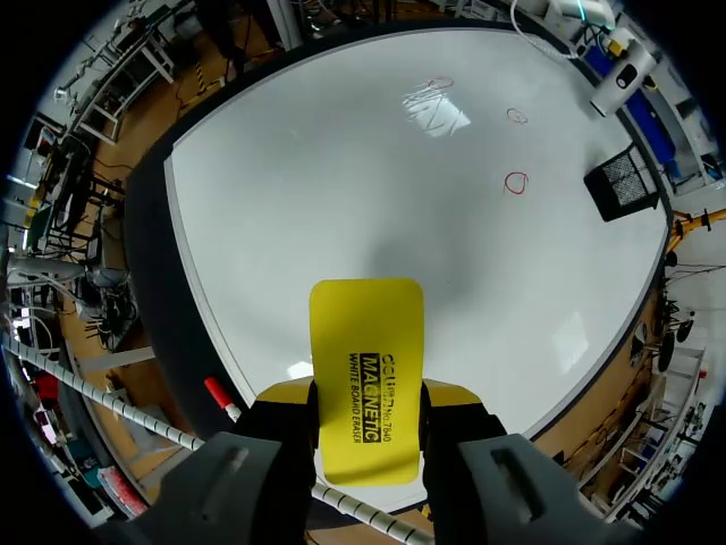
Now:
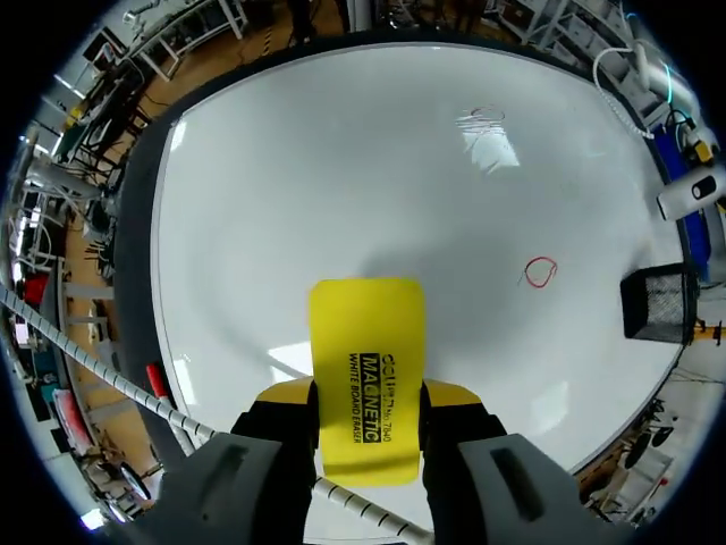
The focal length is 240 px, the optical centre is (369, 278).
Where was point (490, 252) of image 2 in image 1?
[476, 177]
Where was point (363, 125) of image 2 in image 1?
[353, 113]
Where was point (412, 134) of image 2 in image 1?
[392, 111]
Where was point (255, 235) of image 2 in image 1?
[296, 211]
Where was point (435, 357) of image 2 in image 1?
[466, 258]
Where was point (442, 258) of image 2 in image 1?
[445, 188]
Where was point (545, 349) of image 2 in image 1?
[542, 236]
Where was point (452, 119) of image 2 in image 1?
[416, 94]
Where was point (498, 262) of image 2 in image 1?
[484, 182]
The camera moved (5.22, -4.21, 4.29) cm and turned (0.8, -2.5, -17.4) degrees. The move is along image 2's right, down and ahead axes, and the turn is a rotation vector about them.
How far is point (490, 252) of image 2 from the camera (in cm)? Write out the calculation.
Same point in image 1: (476, 177)
Lens distortion: too large to triangulate
Depth ≈ 16.4 cm
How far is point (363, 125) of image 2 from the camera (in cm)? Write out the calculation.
Same point in image 1: (353, 113)
Lens distortion: too large to triangulate
Depth ≈ 17.9 cm
